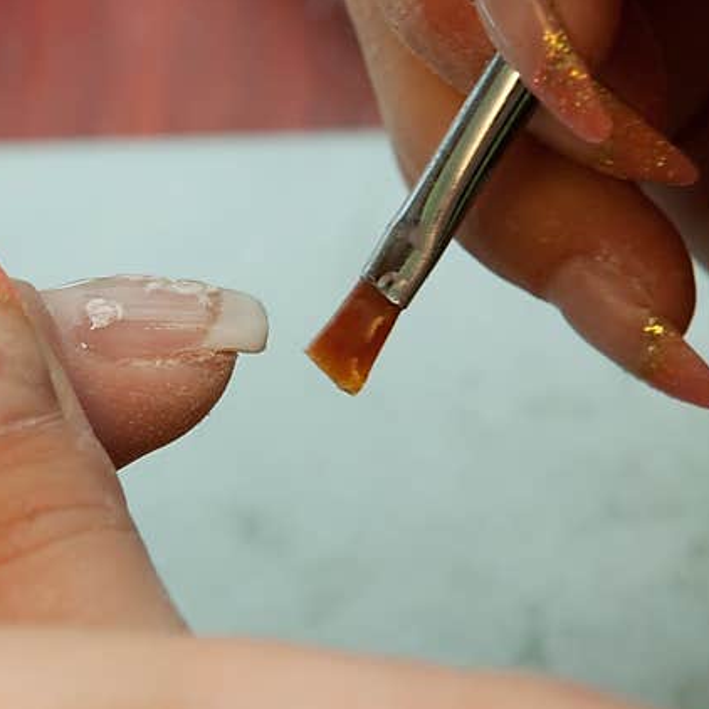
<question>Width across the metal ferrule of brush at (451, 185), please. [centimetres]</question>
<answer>About 0.5 centimetres.</answer>
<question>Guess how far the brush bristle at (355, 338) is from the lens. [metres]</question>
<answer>About 0.207 metres.</answer>
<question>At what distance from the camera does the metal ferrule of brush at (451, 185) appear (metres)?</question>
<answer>About 0.202 metres.</answer>
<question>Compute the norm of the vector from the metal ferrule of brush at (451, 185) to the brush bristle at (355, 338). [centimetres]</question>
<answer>About 1.5 centimetres.</answer>
